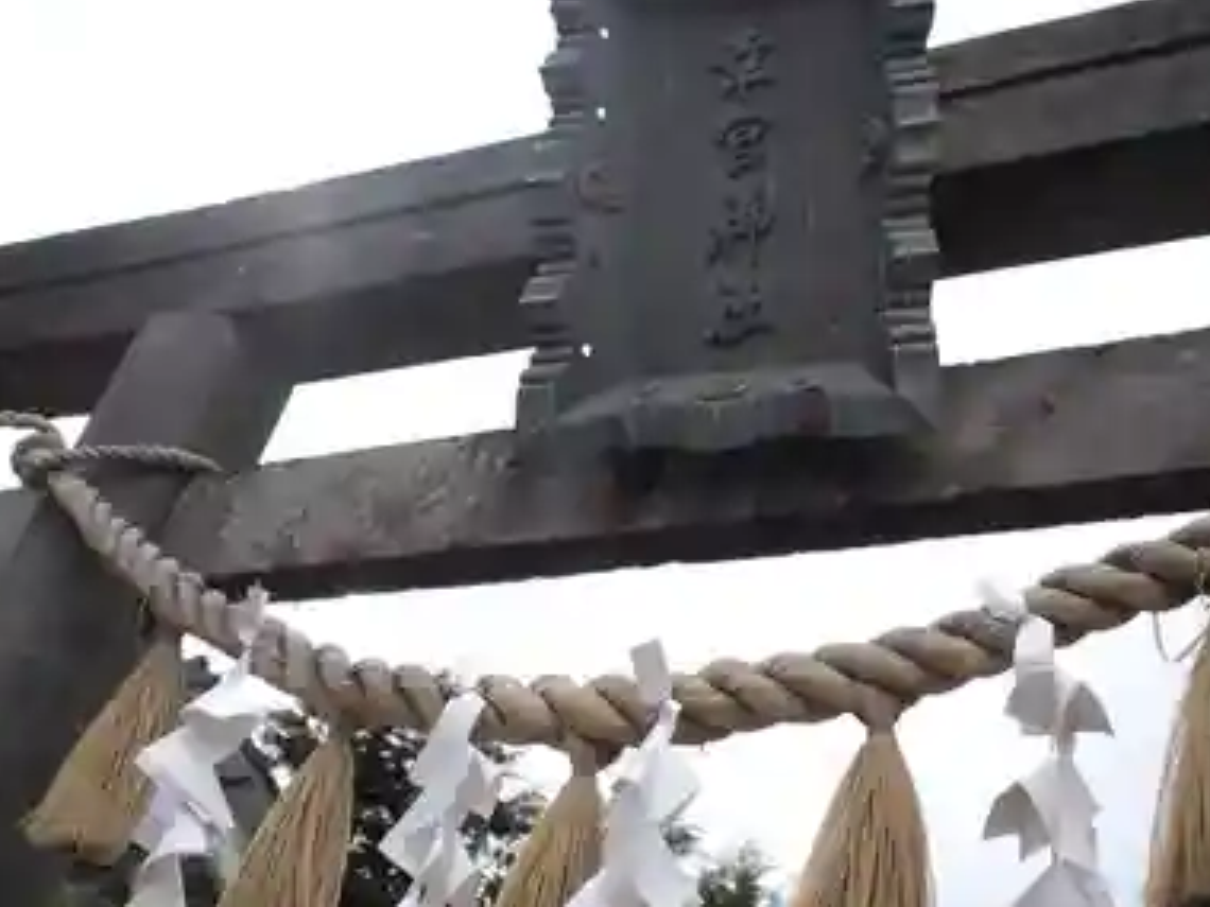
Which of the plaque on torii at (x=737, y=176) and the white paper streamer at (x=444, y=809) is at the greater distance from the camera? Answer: the plaque on torii
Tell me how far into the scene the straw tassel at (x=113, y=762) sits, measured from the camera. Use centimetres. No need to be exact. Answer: roughly 381 cm
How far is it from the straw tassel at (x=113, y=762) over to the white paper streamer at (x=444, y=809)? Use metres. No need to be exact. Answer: roughly 0.66 m
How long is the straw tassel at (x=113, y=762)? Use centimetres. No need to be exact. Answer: roughly 34 cm
